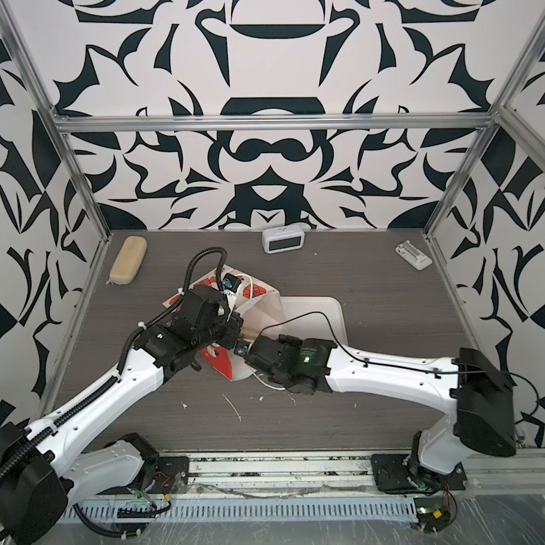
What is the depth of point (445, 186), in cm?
114.1
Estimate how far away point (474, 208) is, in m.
1.040
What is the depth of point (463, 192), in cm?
110.6
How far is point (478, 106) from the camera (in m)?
0.943
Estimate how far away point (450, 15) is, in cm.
76.8
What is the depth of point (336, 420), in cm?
82.4
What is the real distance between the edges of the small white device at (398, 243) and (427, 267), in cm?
12.0
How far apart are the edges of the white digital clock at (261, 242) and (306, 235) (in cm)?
15.2
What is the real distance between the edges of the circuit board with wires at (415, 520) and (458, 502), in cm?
9.4
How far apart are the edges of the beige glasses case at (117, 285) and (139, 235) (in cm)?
19.2
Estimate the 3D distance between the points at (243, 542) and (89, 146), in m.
1.077
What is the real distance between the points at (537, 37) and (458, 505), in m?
1.043
